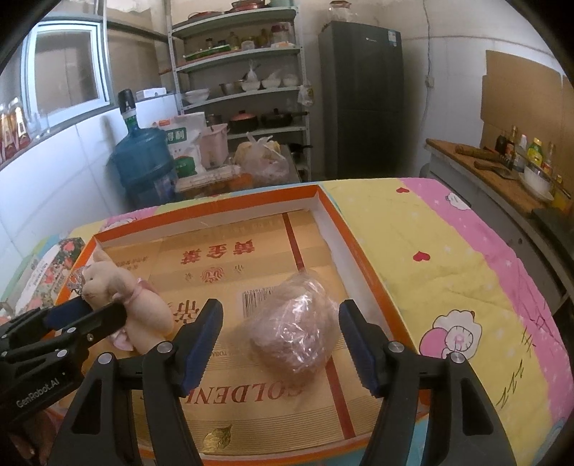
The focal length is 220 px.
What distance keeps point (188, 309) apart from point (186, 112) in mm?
1850

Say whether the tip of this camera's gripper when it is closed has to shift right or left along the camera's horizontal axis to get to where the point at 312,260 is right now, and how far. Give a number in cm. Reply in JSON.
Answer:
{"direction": "right", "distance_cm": 2.5}

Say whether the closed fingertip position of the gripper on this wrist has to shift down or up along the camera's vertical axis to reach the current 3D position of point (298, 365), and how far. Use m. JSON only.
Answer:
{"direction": "down", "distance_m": 0.023}

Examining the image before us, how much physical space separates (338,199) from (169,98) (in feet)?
5.396

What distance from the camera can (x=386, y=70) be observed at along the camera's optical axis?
42.82 inches

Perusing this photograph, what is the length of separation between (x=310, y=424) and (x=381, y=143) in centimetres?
185.2

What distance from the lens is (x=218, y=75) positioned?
1467 mm

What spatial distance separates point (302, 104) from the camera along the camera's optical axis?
1459 mm

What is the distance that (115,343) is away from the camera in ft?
0.389

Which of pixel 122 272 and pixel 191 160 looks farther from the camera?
pixel 191 160

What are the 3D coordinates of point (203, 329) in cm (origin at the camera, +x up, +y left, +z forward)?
(-3.7, 3.4, 8.8)

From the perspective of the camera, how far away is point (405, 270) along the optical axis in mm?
173

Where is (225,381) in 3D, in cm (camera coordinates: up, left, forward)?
(-8.6, 3.6, 11.8)

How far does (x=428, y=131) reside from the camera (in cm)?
127.3

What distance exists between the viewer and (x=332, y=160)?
1723 mm

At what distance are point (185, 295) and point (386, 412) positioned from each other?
17.1 centimetres

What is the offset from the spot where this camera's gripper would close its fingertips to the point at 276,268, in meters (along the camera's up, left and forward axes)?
(0.017, 0.006, 0.059)

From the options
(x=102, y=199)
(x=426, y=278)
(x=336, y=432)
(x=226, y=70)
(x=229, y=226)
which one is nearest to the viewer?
(x=336, y=432)

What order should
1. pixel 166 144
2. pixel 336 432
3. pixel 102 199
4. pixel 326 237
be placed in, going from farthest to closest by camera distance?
pixel 166 144 → pixel 102 199 → pixel 326 237 → pixel 336 432

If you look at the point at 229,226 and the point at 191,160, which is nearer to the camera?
the point at 229,226

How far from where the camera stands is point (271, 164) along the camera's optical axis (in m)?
0.889

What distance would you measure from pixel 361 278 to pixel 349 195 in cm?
15.8

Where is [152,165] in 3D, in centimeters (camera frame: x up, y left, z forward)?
(32.4, 52.7, 74.3)

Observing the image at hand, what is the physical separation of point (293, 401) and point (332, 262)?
11.8 cm

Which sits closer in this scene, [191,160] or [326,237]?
[326,237]

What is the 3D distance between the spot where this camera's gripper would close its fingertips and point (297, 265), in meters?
0.064

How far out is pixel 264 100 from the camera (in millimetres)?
1642
